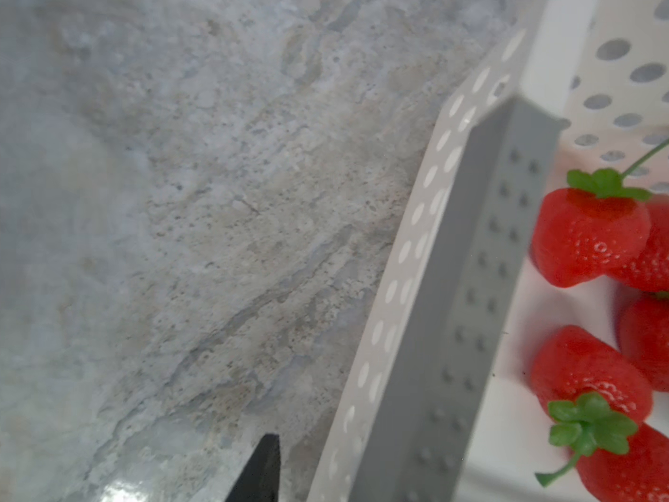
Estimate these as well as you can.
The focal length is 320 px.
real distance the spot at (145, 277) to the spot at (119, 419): 0.05 m
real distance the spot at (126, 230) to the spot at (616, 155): 0.20 m
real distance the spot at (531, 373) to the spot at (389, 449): 0.11 m
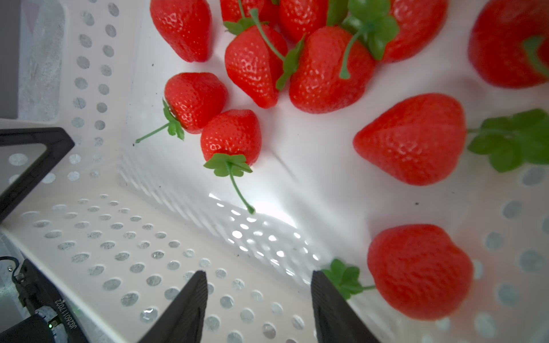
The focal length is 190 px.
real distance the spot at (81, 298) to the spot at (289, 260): 0.12 m
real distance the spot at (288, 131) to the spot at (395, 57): 0.07 m
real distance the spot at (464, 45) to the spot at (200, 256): 0.20 m
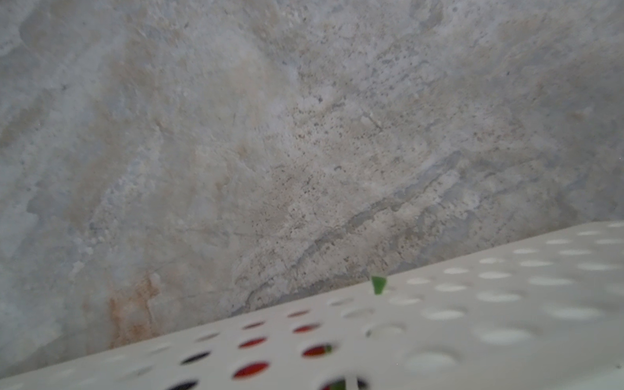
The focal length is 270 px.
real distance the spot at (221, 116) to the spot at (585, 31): 0.20 m
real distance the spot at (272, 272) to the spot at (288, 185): 0.03 m
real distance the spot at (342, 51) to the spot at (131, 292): 0.13 m
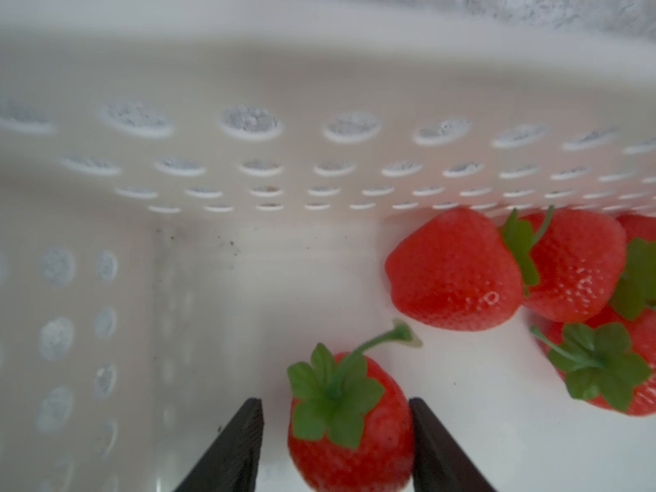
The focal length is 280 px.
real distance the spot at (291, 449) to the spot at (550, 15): 0.21 m
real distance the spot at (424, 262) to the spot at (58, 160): 0.09 m
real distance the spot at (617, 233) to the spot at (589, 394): 0.05 m
